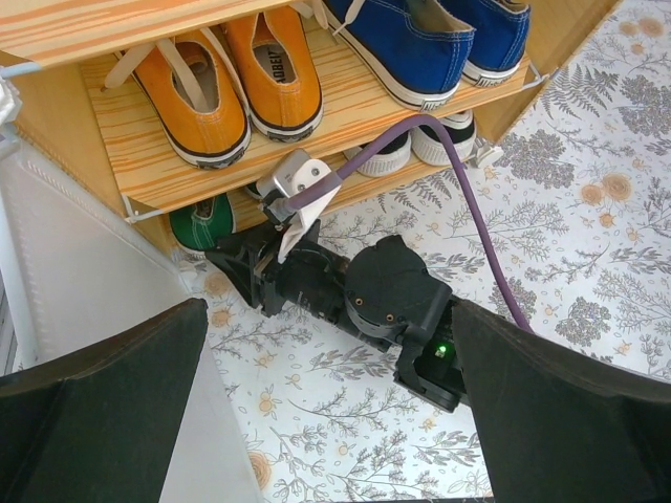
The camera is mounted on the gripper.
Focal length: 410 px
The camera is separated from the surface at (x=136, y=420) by 4.0 inches.
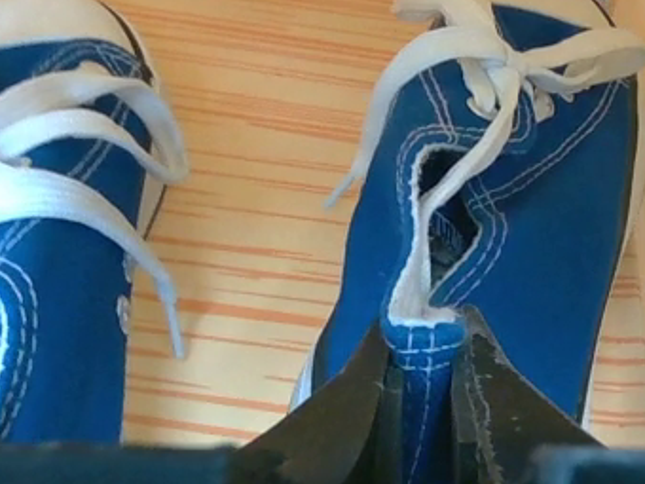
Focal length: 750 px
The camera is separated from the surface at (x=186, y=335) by 8.3 inches.
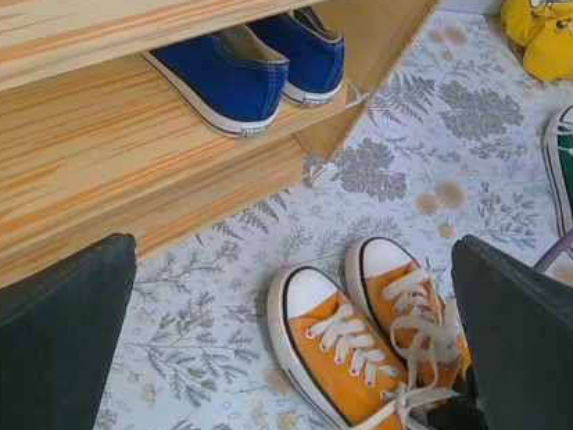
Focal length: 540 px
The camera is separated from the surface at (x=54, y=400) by 4.3 inches.
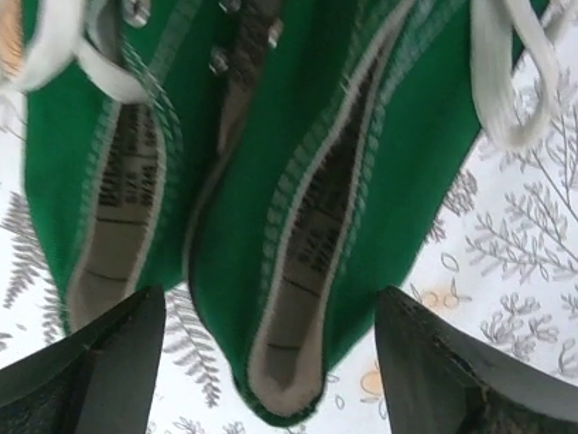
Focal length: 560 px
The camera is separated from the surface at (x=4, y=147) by 8.1 inches.
